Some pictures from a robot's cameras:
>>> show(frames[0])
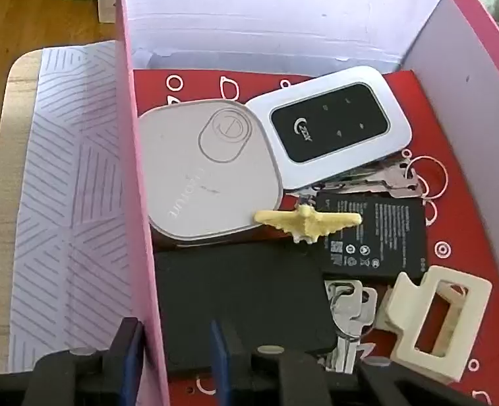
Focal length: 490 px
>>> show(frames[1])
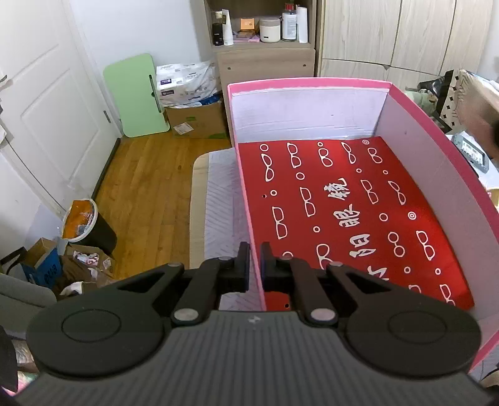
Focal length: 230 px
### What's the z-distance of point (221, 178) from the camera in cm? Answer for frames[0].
24 cm

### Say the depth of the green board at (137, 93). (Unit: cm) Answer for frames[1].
132 cm

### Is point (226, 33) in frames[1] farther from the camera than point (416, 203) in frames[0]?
yes

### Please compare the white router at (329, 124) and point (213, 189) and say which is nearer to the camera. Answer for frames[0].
point (213, 189)

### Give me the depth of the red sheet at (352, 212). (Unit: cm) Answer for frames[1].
22 cm

